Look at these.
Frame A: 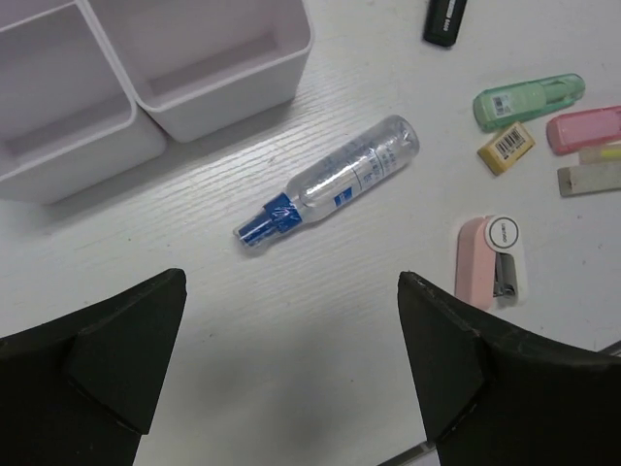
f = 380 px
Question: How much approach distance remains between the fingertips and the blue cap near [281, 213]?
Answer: Approximately 8.1cm

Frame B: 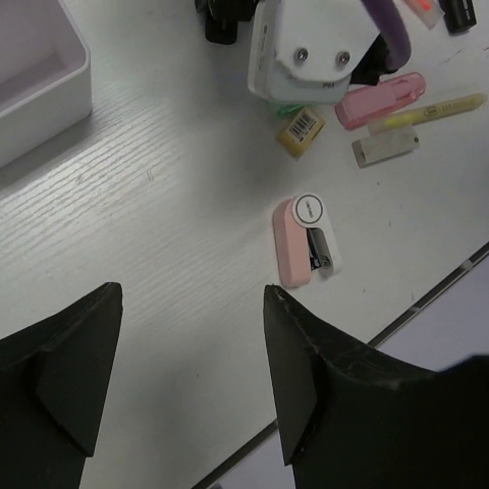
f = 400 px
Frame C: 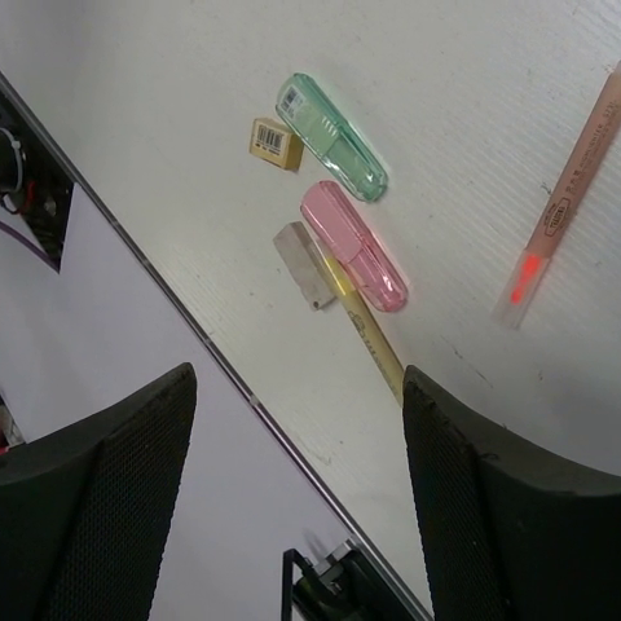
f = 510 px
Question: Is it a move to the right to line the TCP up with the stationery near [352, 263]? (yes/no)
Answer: Yes

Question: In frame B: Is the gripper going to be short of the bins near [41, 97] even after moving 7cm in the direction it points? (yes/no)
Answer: Yes

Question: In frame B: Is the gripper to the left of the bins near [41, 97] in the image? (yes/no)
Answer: No

